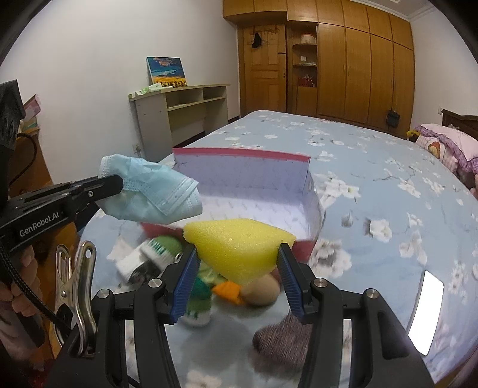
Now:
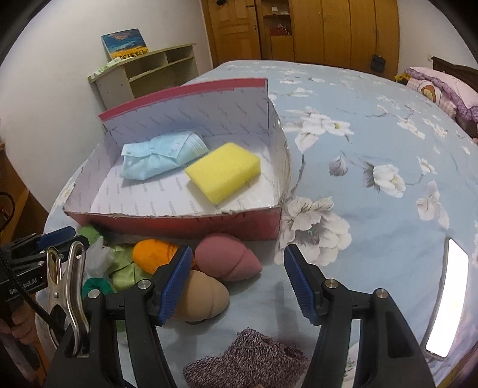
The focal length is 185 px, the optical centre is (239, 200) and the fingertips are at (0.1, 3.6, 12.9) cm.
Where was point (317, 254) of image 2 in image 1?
[331, 271]
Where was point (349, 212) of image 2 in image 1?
[351, 249]
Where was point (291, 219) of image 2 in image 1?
[316, 250]
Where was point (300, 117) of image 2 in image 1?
[324, 182]
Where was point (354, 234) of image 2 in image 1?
[354, 261]
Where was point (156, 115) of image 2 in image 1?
[224, 164]
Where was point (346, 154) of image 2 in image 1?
[353, 212]
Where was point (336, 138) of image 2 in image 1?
[348, 200]
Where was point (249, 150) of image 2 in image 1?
[290, 204]
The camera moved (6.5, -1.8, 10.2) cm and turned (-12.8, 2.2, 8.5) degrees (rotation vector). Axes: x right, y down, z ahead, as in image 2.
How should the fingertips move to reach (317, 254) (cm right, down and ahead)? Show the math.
Same point in image 1: (331, 271)
Lens distortion: too large to triangulate
Depth ≈ 14.6 cm
Right of the camera ≈ 6.8 cm
Down from the camera ≈ 4.7 cm
From the fingertips = (right, down, depth) - fingertips = (6.8, 4.7, 14.6) - (0.1, 3.6, 12.9) = (6.7, 1.1, 1.7) cm
Would the fingertips close on that exact spot? no
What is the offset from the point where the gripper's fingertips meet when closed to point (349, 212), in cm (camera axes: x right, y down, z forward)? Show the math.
Same point in image 1: (351, 249)
Lens distortion: too large to triangulate
Depth ≈ 16.1 cm
Right of the camera ≈ 11.1 cm
Down from the camera ≈ 1.2 cm
From the fingertips = (right, down, depth) - fingertips = (11.1, 1.2, 16.1) - (0.1, 3.6, 12.9) = (11.0, -2.4, 3.2) cm
Would the fingertips close on that exact spot? no
